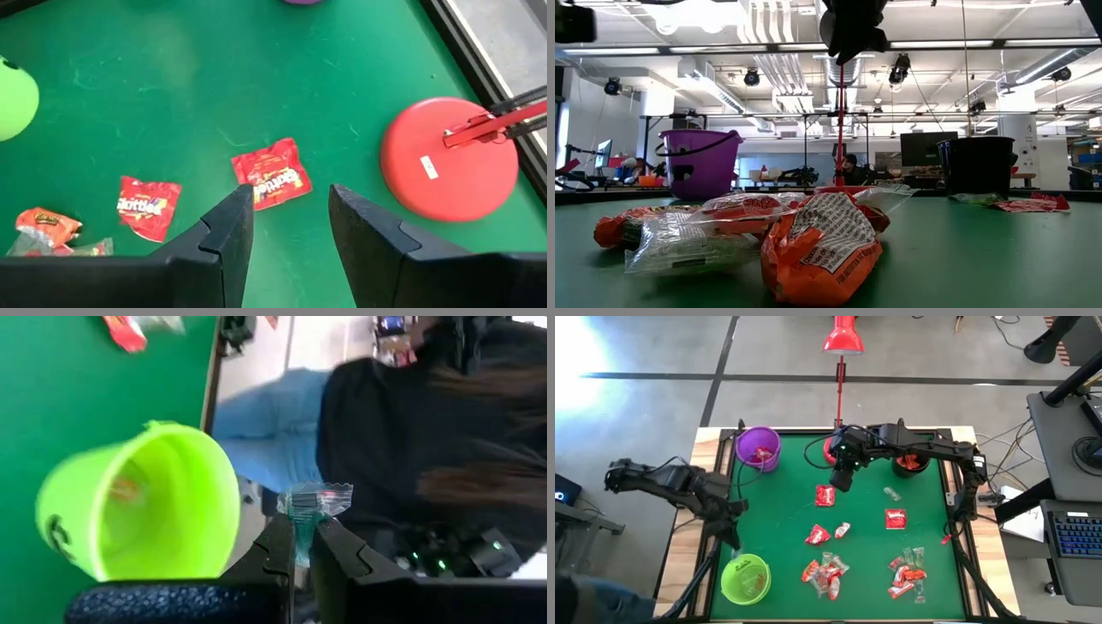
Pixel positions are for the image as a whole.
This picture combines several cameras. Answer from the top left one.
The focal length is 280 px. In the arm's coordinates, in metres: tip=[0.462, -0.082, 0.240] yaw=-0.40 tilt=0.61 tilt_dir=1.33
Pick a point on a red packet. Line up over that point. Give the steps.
Red packet: pixel (273, 174)
Going straight down, the gripper lands at: (301, 215)
Error right in the image ≈ -0.034 m
Error up in the image ≈ 0.049 m
Image right, in the arm's axes = (cos(yaw), sin(yaw)) = (cos(-0.40), sin(-0.40)) = (0.921, -0.389)
Image up, in the arm's axes = (-sin(yaw), cos(yaw)) = (0.389, 0.921)
Move = error right × image right + error up × image up = -0.034 × (0.921, -0.389) + 0.049 × (0.389, 0.921) = (-0.012, 0.058) m
Target = tip + move = (0.462, -0.082) + (-0.012, 0.058) = (0.450, -0.024) m
Distance to move = √((-0.012)² + 0.058²) = 0.059 m
Lined up already (within 0.02 m)? 0.059 ≥ 0.02, so no
